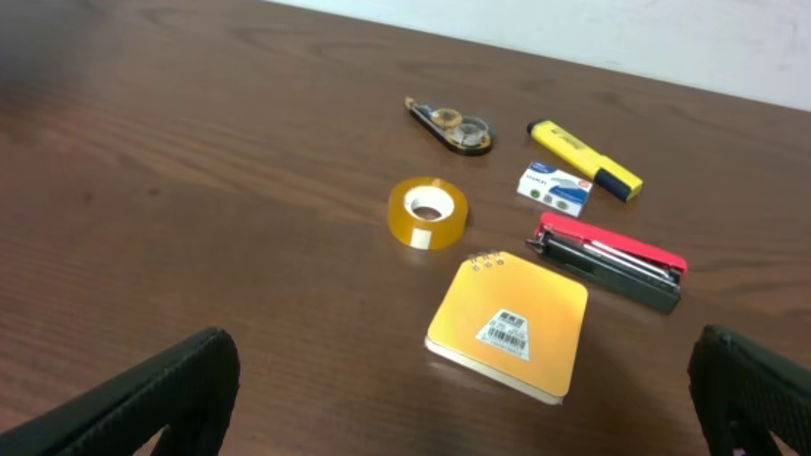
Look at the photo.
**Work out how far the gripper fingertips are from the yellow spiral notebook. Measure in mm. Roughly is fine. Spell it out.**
One hundred seventy-eight millimetres

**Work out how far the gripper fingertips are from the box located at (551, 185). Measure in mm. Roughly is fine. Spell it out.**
Two hundred eighty-five millimetres

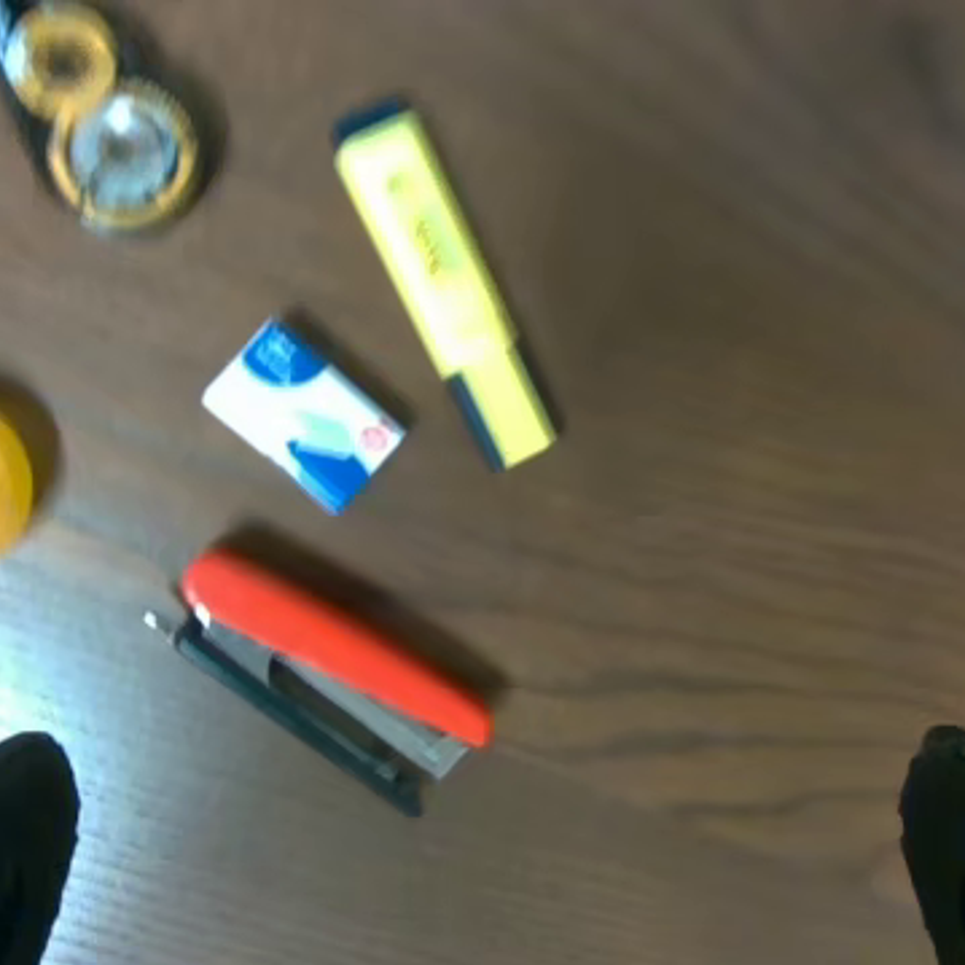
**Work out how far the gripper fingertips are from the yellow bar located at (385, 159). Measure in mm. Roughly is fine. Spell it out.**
Two hundred nine millimetres

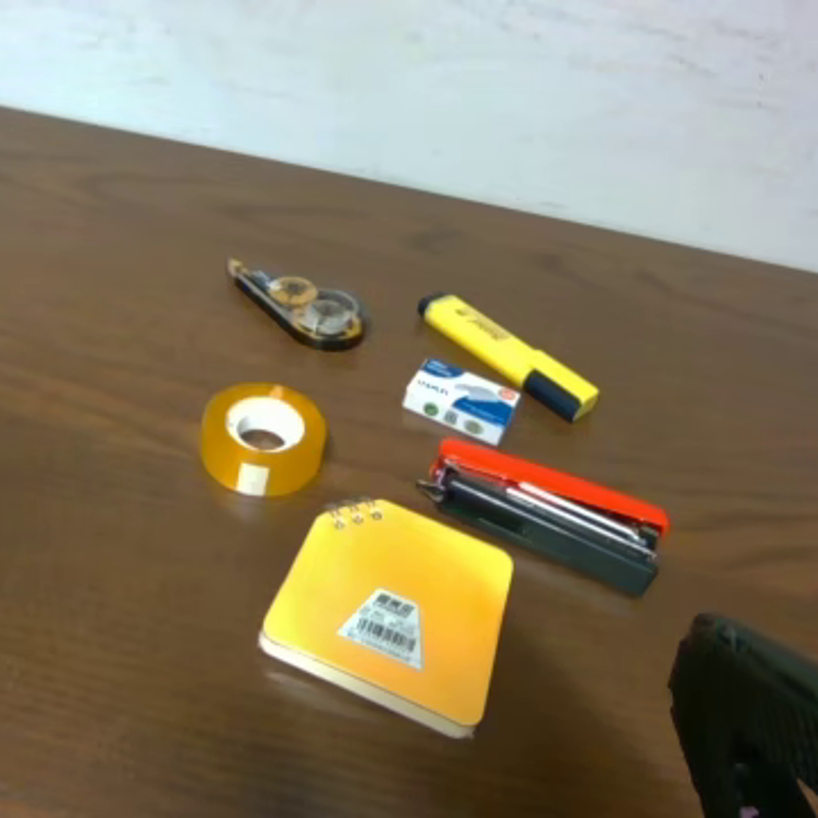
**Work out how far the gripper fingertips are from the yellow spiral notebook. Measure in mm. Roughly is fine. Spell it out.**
One hundred seventy-eight millimetres

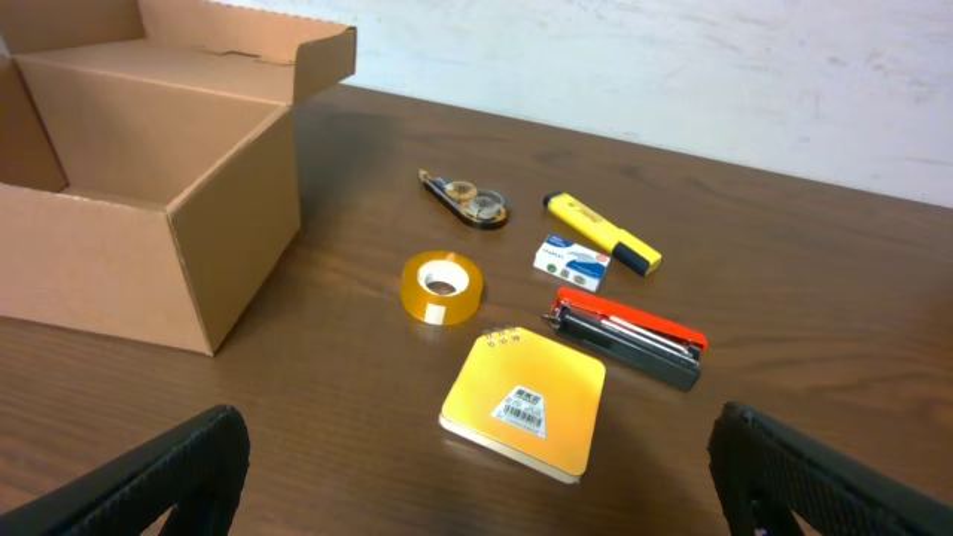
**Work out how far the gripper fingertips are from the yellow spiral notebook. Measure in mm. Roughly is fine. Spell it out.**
One hundred seventy-eight millimetres

